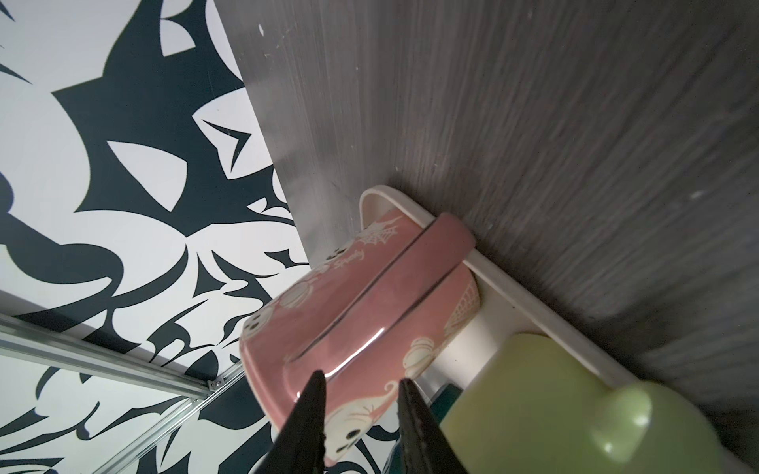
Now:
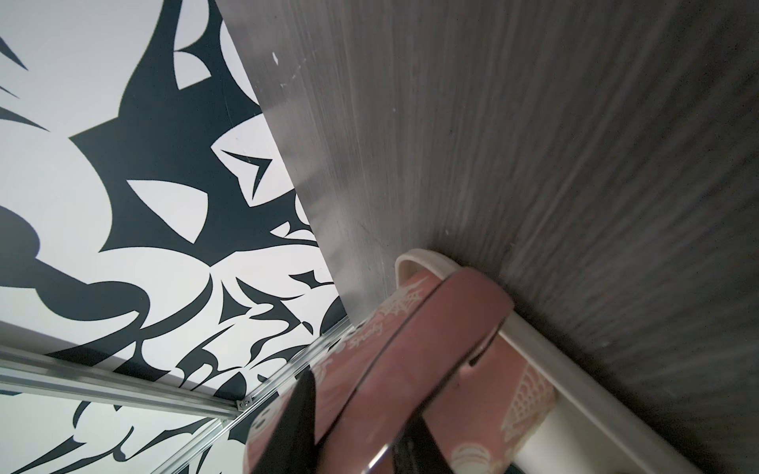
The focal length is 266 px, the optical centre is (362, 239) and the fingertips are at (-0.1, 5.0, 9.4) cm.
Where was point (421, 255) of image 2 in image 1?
[384, 190]
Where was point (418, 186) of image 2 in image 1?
[377, 134]
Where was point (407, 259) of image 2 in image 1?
[370, 192]
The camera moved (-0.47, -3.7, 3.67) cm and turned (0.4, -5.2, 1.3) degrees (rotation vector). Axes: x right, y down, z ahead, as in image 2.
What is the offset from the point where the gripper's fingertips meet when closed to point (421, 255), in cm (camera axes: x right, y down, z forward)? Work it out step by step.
In image 1: (384, 190)
Lens distortion: small
With the camera's turn undone = (384, 190) rotated by (-0.4, 5.2, -1.3) degrees = (407, 191)
Parallax in y = 191 − 255 = -64 px
Pixels from centre = 191 − 239 = -48 px
Depth = (focal length × move down − pixels from centre × move ahead) / parallax = (266 × (-3.7) − (-48) × 3.67) / (-64) = (-984.2 − (-176.16)) / (-64) = -808.04 / (-64) = 12.6 cm
Right of the camera = (x − centre x) × depth / focal length = (421 − 362) × 12.6 / 266 = 2.8 cm
Down from the camera = (y − centre y) × depth / focal length = (255 − 239) × 12.6 / 266 = 0.8 cm
From the fingertips = (right, down, depth) − fingertips = (2.8, 0.8, 12.6) − (-0.1, 5.0, 9.4) = (2.9, -4.2, 3.2) cm
Between the fingers? no
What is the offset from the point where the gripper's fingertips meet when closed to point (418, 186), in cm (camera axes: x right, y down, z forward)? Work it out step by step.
In image 1: (377, 134)
Lens distortion: small, but non-square pixels can throw off triangulation
Depth ≈ 12.3 cm
Right of the camera ≈ 2.6 cm
Down from the camera ≈ -2.3 cm
From the fingertips = (right, down, depth) − fingertips = (2.6, -2.3, 12.3) − (-0.1, 5.0, 9.4) = (2.7, -7.3, 2.9) cm
Between the fingers? no
